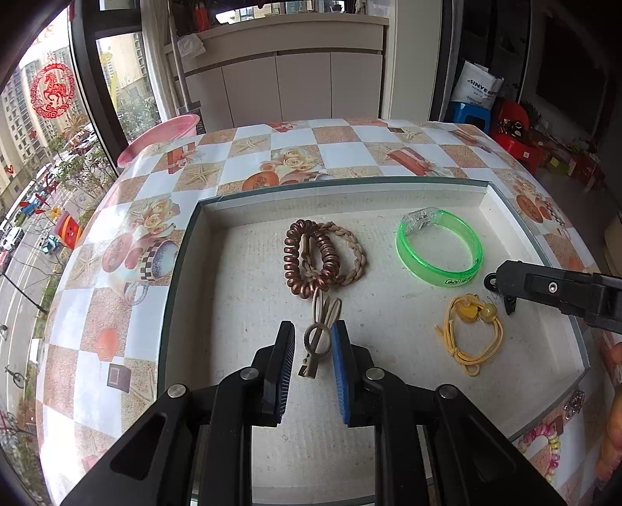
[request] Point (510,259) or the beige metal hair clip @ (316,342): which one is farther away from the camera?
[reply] point (510,259)
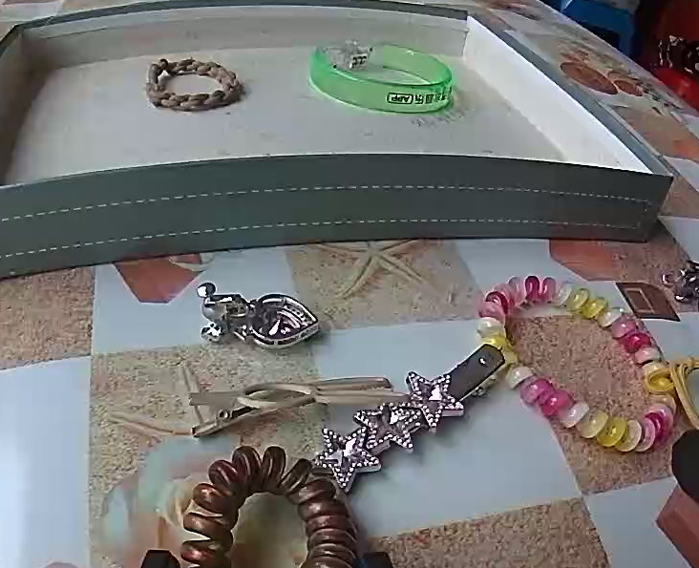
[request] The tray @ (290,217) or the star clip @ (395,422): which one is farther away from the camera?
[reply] tray
